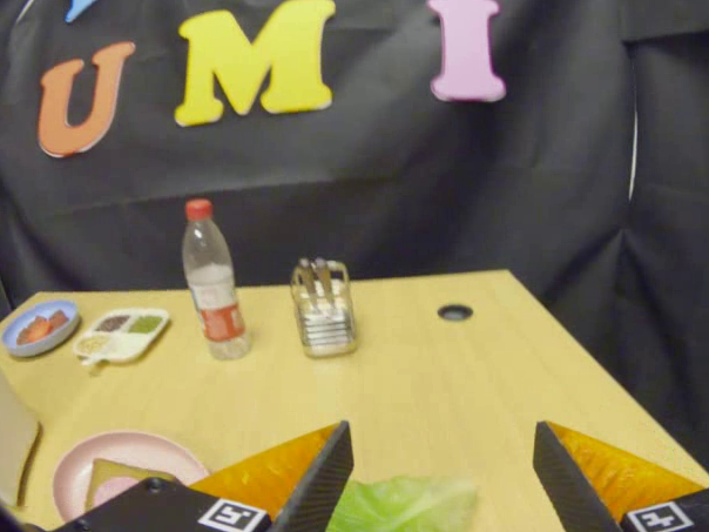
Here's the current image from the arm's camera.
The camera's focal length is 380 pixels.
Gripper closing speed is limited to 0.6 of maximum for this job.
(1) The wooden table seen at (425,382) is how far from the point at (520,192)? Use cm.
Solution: 56.5
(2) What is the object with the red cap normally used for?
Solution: Holding a drink.
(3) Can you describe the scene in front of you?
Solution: I'm looking at a light wooden table set with food and tableware, with my two gripper fingers at the bottom of the view. Dishes sit on the left, and a bottle and a metal rack stand towards the back. Behind the table hangs a dark cloth with large colourful letters on it.
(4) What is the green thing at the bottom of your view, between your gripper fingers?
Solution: It looks like a leaf of lettuce.
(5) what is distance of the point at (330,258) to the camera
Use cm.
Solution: 83.7
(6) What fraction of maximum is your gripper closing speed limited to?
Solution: My gripper closing speed is limited to 0.6 of maximum.
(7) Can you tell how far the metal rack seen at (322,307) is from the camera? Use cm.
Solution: 47.9
